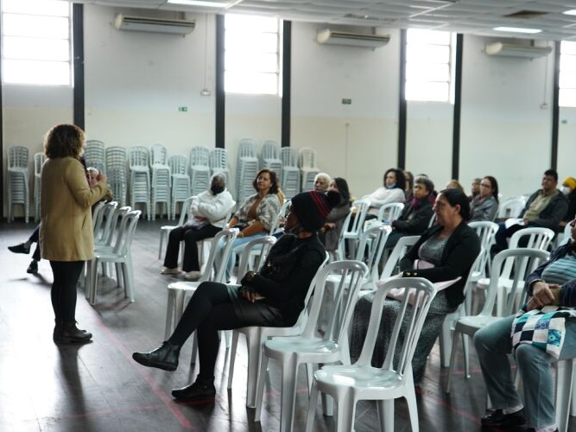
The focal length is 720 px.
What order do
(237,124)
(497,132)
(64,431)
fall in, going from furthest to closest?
(497,132) > (237,124) > (64,431)

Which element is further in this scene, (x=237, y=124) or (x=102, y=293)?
(x=237, y=124)

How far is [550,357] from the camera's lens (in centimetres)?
288

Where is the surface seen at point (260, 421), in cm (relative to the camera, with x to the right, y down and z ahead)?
(-12, 89, 314)

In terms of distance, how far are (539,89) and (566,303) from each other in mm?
13974

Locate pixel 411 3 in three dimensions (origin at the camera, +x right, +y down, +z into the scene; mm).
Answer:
(1652, -2851, 9697)

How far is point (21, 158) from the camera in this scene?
37.9ft

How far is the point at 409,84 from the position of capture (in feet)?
48.1

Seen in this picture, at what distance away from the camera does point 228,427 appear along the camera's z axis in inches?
120

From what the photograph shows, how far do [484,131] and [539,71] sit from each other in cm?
193

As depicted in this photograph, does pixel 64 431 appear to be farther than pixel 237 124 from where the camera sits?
No

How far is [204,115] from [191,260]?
672 centimetres

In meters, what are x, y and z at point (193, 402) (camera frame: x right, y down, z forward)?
(-0.45, 0.87, 3.36)

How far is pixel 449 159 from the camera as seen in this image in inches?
592

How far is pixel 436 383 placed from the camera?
3.74 meters

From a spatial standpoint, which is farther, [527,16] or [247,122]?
[247,122]

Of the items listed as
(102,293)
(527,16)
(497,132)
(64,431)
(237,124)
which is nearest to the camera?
(64,431)

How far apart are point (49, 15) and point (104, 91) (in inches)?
58.3

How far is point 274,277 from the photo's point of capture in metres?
3.35

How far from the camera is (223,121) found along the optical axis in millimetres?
13001

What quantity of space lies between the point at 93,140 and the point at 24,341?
8.11m

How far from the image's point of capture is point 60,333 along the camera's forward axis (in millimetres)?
4353

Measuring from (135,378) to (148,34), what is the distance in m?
9.65
